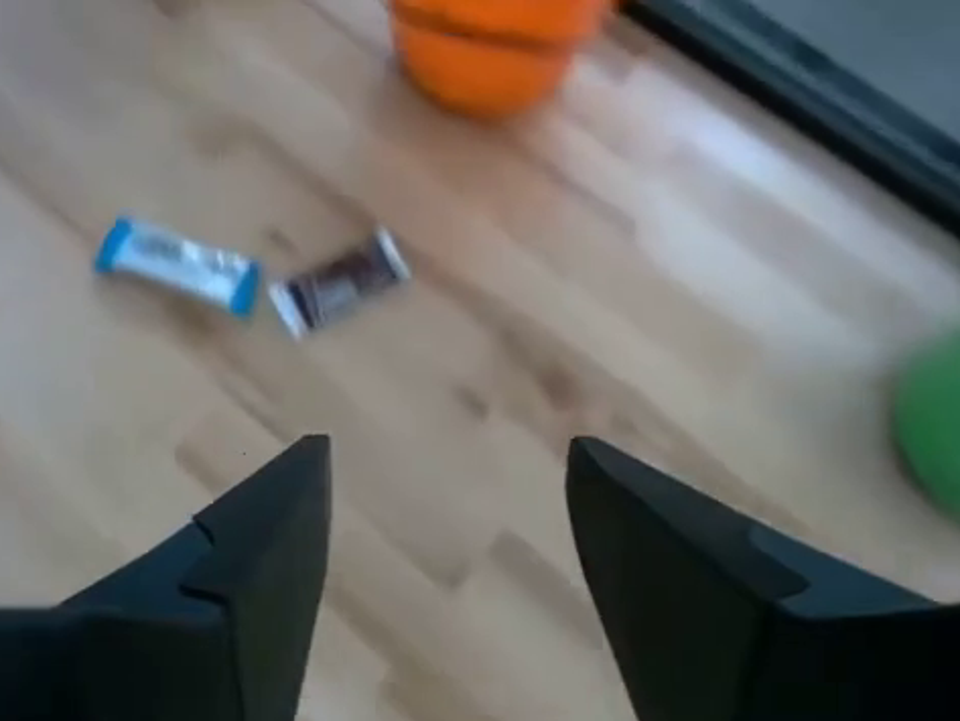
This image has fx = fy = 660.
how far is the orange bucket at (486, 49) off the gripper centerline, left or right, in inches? Probably 1.2 inches right.
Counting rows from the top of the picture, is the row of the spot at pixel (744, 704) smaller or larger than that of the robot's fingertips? The row number is larger for the spot at pixel (744, 704).
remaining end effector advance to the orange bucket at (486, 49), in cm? The orange bucket at (486, 49) is 27.3 centimeters ahead.
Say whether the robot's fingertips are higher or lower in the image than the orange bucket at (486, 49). The robot's fingertips are lower in the image.
